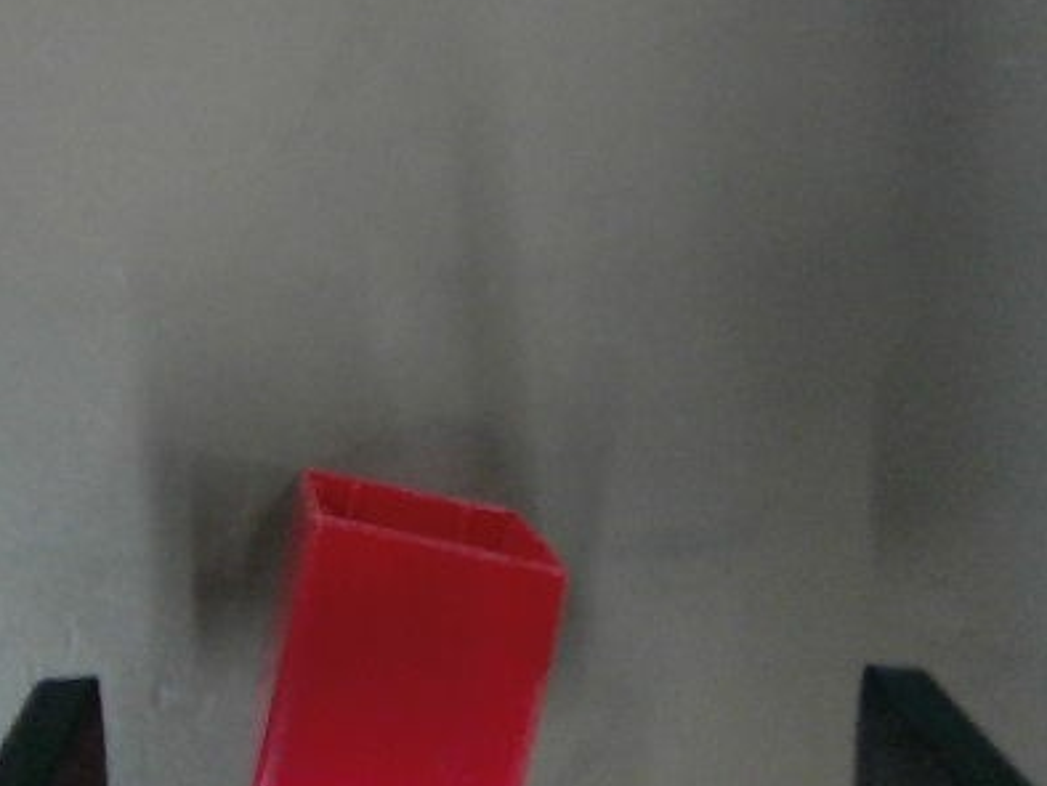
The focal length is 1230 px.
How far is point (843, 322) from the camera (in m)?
0.181
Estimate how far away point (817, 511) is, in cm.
18.1
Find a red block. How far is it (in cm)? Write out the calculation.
Pixel: (426, 598)
Endpoints: (276, 680), (536, 721)
Apparent span = √((536 − 276)² + (721 − 680)²) = 263 px
True span ≈ 3.1 cm
Depth = focal length × true span ÷ apparent span = 1230 × 3.1 ÷ 263 = 14.5 cm
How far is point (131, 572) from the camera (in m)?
0.170
